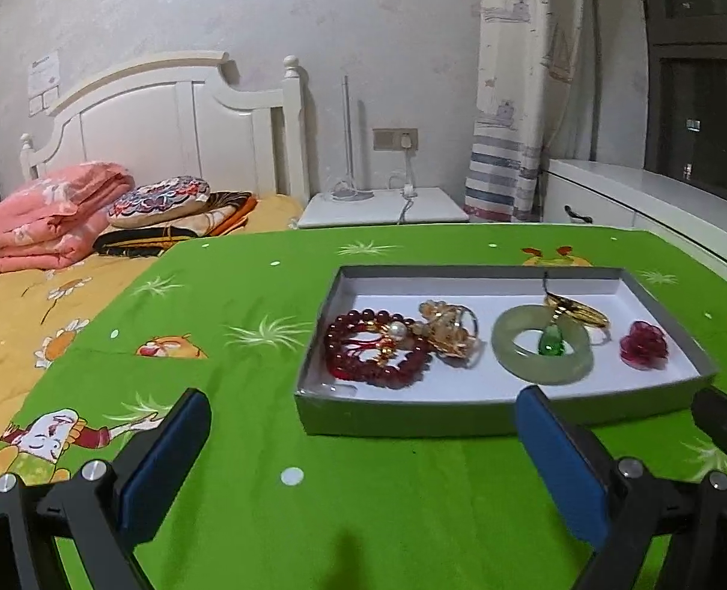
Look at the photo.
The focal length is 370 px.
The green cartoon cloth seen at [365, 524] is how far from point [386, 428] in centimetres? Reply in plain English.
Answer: The distance is about 5.8 centimetres.
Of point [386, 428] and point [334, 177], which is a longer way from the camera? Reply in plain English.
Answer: I'd go with point [334, 177].
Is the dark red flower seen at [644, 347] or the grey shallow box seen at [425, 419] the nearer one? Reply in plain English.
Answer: That would be the grey shallow box.
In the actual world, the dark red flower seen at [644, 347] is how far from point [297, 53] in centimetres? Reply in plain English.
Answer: They're about 143.9 centimetres apart.
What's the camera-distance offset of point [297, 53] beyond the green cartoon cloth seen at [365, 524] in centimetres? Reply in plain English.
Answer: Roughly 103.0 centimetres farther from the camera.
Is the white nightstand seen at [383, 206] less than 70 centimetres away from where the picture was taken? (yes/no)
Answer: no
